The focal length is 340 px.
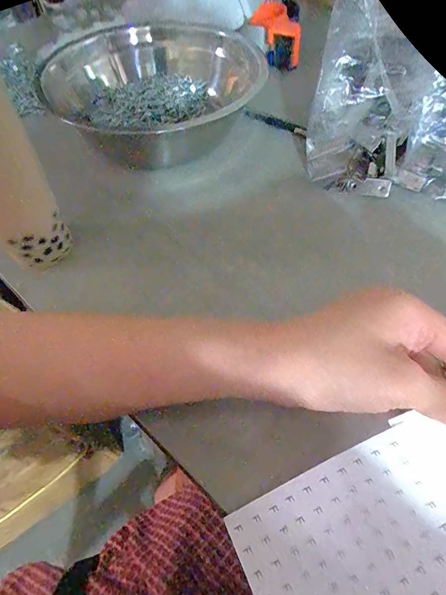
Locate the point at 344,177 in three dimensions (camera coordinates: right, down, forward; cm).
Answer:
(12.3, -12.2, 34.8)

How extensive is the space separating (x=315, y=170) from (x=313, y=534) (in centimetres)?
31.5

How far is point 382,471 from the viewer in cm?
20.3

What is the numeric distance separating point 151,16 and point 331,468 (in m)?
0.45

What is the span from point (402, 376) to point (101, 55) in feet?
1.50

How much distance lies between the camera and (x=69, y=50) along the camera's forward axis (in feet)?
1.32

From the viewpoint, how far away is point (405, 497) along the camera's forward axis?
0.651 ft

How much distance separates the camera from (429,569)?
187mm

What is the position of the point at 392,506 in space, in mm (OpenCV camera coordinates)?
(98, 120, 199)

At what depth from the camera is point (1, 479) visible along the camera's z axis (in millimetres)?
664

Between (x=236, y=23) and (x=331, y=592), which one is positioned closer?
(x=331, y=592)

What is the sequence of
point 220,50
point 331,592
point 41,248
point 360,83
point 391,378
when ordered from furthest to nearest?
point 220,50 > point 360,83 > point 41,248 > point 331,592 > point 391,378

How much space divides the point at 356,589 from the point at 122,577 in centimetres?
24.4

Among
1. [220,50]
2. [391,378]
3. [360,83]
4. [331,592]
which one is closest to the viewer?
[391,378]

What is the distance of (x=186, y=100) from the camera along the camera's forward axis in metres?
0.41

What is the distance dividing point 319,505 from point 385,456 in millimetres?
49

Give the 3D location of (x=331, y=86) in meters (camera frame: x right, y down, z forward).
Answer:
(0.105, -0.205, 0.335)

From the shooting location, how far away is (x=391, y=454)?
0.20 metres

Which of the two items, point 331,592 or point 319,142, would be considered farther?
point 319,142

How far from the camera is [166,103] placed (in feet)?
1.31

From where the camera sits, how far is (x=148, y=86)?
389 mm

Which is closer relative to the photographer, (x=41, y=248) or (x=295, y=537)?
(x=295, y=537)
